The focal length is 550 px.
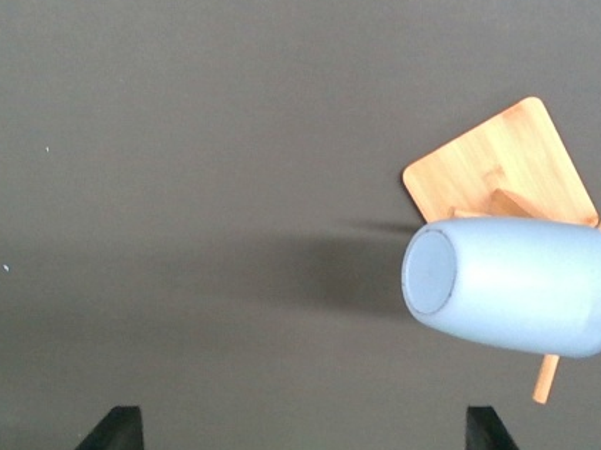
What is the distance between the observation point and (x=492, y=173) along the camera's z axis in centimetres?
56.3

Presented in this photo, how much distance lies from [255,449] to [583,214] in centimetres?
47.1

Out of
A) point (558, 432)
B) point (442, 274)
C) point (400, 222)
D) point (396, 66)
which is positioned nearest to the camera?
point (442, 274)

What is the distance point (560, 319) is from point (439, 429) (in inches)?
17.11

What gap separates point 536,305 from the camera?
26.4 cm

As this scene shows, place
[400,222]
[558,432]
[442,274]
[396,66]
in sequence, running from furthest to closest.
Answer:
[558,432] → [400,222] → [396,66] → [442,274]

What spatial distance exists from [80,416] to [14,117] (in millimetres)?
364

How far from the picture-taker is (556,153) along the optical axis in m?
0.55

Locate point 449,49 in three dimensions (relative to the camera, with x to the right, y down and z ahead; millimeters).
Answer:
(151, -178, 551)

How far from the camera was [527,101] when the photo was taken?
54.4 cm

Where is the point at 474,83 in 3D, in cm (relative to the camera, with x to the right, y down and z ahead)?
(17.9, -14.5, 55.7)

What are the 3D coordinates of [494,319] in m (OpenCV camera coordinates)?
(0.095, 0.046, 0.263)

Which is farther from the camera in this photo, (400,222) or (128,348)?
(128,348)

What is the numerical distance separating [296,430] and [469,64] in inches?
18.31

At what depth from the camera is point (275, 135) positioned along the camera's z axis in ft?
1.93

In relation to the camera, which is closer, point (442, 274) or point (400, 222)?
point (442, 274)

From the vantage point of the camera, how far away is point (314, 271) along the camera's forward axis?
2.033 ft

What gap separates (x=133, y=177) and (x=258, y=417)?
32.1 cm

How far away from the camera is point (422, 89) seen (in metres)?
0.56

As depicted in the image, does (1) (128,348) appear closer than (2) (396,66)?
No

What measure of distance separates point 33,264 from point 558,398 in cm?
63.3

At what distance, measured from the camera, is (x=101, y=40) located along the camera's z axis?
580 millimetres

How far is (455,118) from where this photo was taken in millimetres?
567
